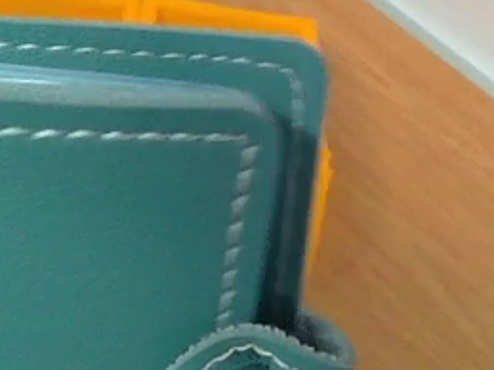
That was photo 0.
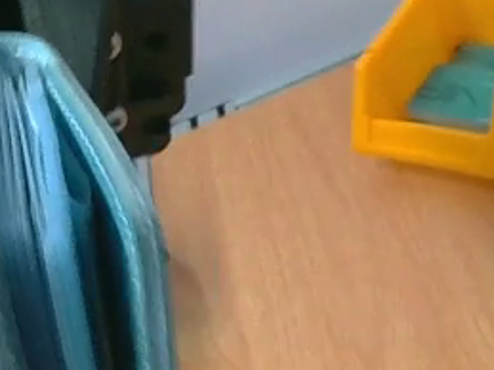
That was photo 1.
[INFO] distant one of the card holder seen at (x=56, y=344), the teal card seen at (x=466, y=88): the teal card
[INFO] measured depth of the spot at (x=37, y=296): 8.9 centimeters
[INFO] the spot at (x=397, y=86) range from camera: 58.7 centimeters
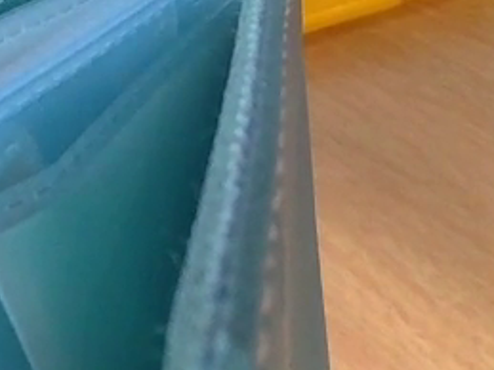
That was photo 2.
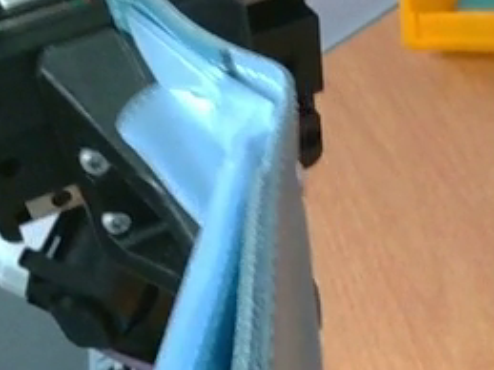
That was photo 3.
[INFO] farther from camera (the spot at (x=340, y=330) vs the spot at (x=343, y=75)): the spot at (x=343, y=75)
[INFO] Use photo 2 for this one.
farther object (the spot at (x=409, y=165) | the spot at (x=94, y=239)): the spot at (x=409, y=165)
